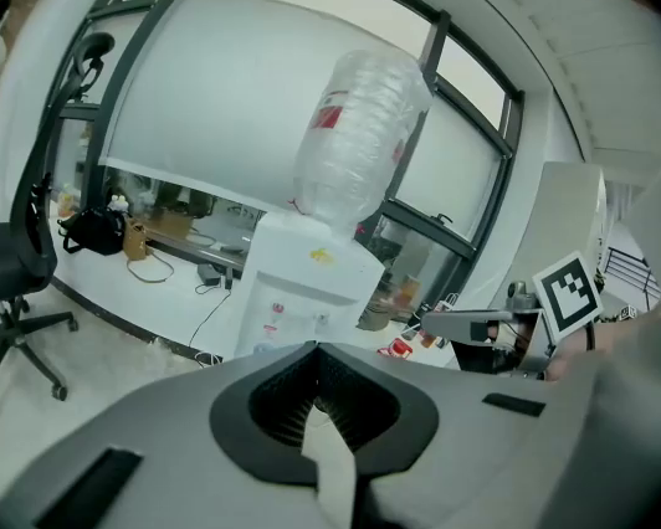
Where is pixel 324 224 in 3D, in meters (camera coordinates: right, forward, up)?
(-0.013, 0.446, 0.098)

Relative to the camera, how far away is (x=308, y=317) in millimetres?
478

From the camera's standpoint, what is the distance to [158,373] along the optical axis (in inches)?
23.50

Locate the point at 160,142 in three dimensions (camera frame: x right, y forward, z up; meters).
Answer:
(-0.902, 0.658, 0.658)

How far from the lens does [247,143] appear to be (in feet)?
2.555

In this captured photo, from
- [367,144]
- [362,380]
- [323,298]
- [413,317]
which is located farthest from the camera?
[413,317]

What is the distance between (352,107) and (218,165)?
0.795 meters

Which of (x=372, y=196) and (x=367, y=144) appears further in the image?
(x=372, y=196)

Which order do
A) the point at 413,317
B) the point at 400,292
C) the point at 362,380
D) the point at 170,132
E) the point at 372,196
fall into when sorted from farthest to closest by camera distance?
the point at 400,292
the point at 413,317
the point at 170,132
the point at 372,196
the point at 362,380

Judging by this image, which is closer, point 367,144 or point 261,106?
point 367,144

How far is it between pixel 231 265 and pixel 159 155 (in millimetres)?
752

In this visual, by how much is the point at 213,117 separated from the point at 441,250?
1.680 metres

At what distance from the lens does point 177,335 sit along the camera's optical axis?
70.1 centimetres

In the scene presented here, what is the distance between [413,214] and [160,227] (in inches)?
60.85

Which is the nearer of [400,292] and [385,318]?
[385,318]

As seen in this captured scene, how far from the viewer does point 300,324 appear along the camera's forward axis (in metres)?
0.482

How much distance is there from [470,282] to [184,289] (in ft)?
5.861

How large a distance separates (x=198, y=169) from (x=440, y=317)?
1.138m

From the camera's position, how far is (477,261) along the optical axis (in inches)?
48.63

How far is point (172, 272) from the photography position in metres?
0.728

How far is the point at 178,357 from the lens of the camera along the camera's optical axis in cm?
72.2

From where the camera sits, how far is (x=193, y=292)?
69.4 centimetres

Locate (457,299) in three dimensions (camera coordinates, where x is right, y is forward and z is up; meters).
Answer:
(0.989, 1.318, -0.280)
